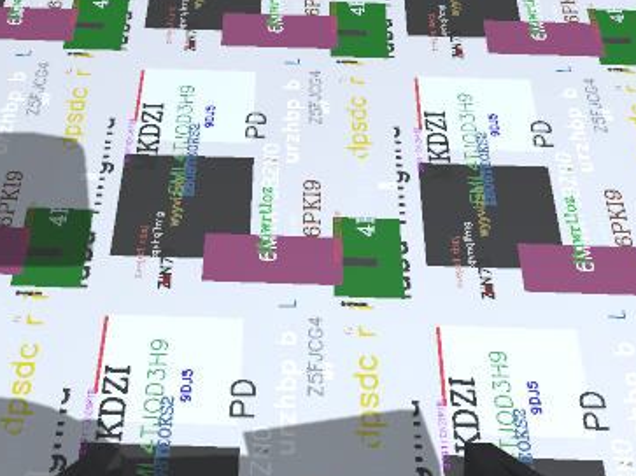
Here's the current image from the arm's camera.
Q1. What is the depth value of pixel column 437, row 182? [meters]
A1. approximately 0.180 meters

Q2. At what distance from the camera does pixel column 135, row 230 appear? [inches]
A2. approximately 6.6 inches

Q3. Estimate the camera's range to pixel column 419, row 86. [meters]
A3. approximately 0.195 meters

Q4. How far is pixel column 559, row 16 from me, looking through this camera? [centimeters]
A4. approximately 21.0 centimeters

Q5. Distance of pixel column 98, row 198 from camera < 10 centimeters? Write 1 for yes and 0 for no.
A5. 0

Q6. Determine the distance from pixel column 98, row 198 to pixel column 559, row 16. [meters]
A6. approximately 0.126 meters

